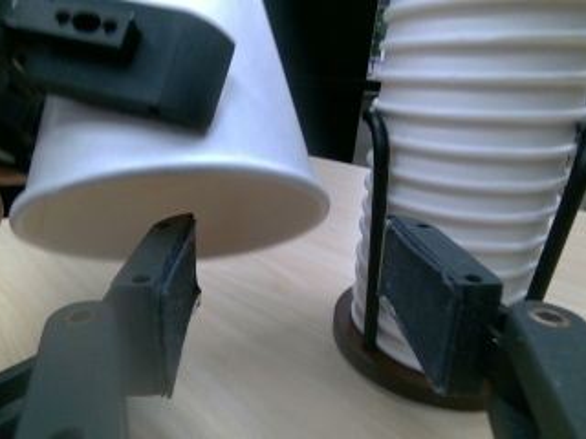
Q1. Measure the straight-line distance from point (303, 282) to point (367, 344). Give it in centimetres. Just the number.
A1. 9.2

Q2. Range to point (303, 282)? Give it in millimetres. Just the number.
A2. 294

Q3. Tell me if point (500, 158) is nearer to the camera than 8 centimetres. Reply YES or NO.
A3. NO

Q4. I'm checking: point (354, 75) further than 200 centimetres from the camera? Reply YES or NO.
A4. NO

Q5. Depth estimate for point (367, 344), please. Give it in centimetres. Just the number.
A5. 20.9

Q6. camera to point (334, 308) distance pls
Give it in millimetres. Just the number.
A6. 266

